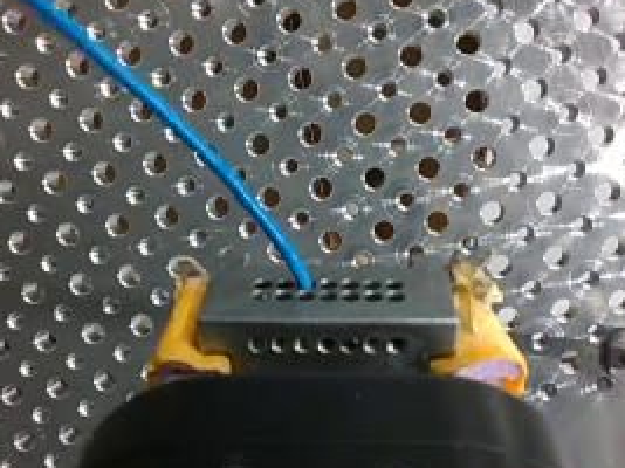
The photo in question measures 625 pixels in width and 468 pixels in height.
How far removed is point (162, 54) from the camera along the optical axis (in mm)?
259

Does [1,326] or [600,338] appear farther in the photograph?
[1,326]

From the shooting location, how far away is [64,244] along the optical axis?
0.901ft

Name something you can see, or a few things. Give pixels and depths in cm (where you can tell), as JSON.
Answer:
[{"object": "perforated table", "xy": [591, 87], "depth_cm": 24.4}, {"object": "grey connector", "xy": [324, 328], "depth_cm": 12.2}, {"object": "blue cable", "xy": [183, 122]}]

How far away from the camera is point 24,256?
277 millimetres

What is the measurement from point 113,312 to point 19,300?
3.8 cm

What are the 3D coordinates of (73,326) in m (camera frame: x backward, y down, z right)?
(-0.280, 0.037, -0.095)

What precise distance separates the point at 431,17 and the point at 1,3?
156 mm

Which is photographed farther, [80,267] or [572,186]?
[80,267]

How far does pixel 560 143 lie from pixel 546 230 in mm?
31

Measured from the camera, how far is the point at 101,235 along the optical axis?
272mm

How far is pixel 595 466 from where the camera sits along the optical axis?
26.5 centimetres

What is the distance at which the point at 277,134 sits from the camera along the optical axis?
25.8 cm

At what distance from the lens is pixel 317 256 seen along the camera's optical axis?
0.869ft

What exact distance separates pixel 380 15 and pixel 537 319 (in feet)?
0.407

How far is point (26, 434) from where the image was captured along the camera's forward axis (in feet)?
0.952

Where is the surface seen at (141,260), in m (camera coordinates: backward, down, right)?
(-0.272, 0.010, -0.066)
